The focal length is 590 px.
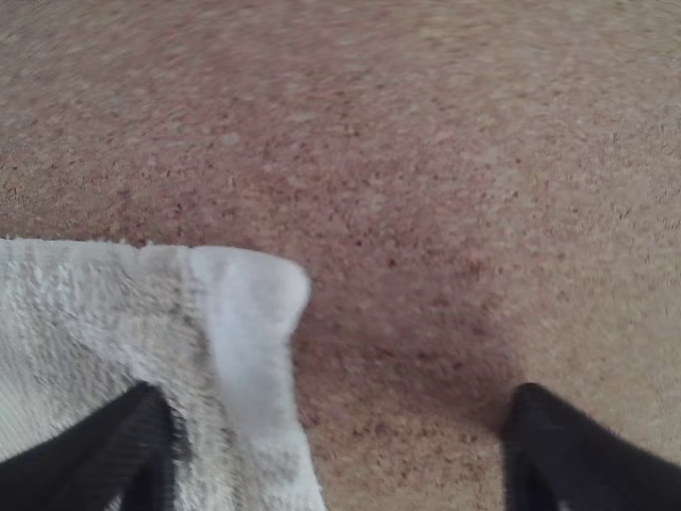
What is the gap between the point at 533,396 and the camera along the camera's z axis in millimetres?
86

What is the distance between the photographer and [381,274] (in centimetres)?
9.7

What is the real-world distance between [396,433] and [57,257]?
0.071 metres

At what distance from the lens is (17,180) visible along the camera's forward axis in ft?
0.310

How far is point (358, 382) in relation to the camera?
10.2cm

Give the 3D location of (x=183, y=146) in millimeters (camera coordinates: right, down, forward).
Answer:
(-27, -20, 93)

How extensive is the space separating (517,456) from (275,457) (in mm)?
44

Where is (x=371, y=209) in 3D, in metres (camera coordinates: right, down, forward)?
(0.004, -0.010, 0.095)

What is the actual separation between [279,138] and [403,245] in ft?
0.088

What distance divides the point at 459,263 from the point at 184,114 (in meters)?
0.052

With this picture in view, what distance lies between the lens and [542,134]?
9.1 cm

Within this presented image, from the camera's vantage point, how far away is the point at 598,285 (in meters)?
0.097

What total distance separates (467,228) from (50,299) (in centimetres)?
7.6

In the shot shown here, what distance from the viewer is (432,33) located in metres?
0.088

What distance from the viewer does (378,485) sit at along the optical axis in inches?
4.24

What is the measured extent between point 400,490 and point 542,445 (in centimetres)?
3.8

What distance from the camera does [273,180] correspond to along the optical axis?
94 mm

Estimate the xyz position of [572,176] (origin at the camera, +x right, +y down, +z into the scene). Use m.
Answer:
(0.038, -0.016, 0.092)
